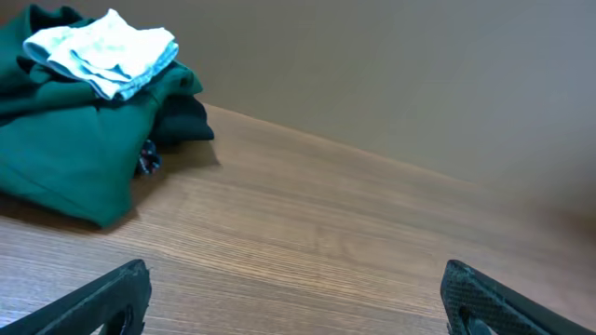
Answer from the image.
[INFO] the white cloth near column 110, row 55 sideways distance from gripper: 0.203 meters left.
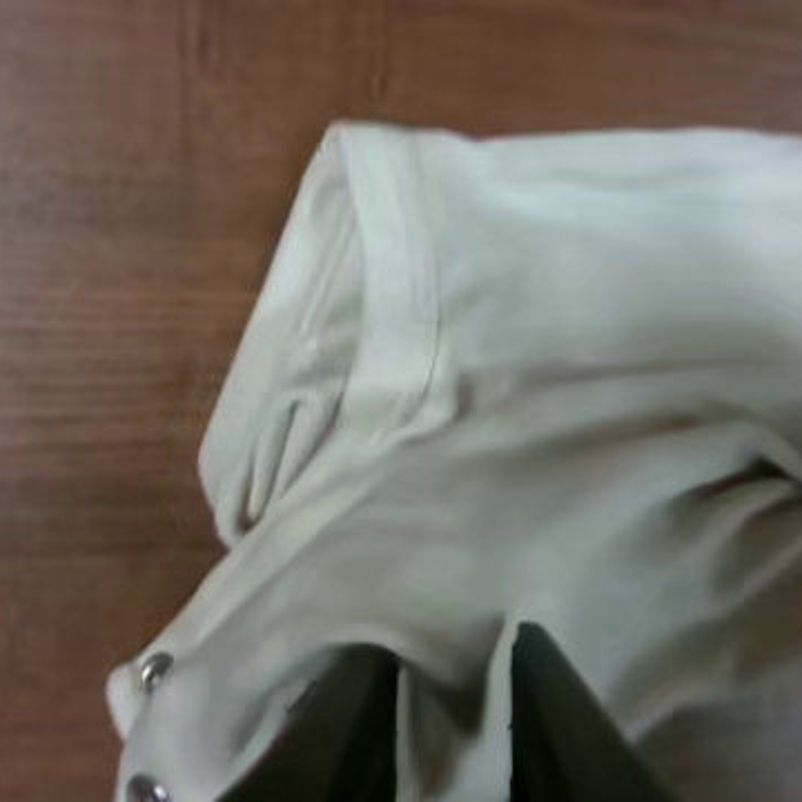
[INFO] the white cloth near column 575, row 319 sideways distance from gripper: 0.028 meters right.
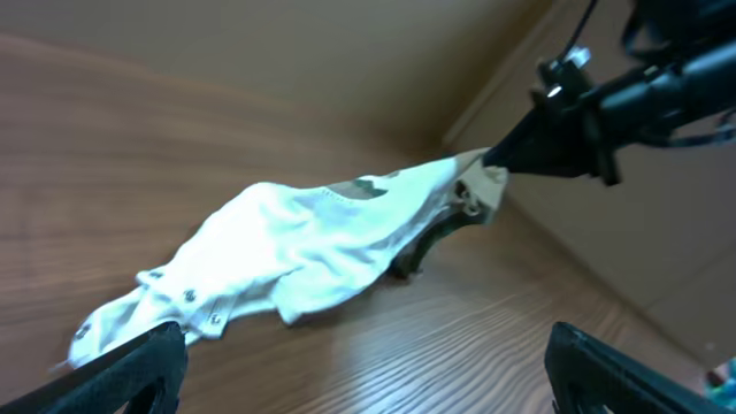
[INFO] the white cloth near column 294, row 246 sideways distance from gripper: 0.065 meters left.
